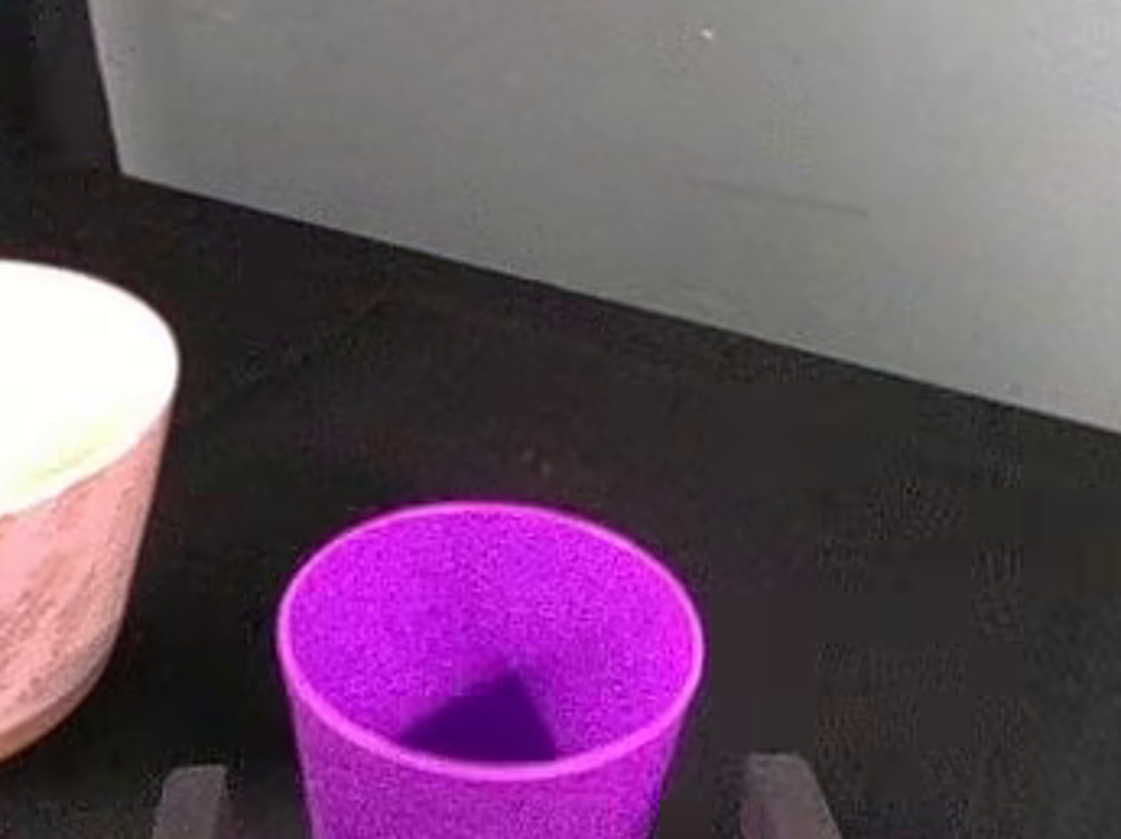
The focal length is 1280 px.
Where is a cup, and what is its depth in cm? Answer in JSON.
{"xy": [489, 658], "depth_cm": 23.1}
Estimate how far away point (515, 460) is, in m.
0.403
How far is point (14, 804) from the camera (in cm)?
28.0
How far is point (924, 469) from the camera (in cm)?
39.8
